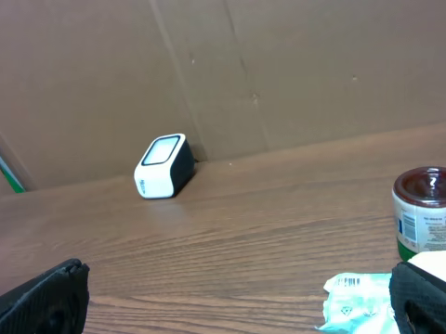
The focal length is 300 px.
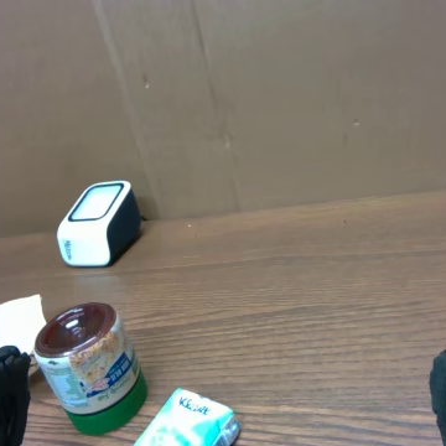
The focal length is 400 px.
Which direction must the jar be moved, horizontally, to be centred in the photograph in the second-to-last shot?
left
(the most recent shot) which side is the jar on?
left
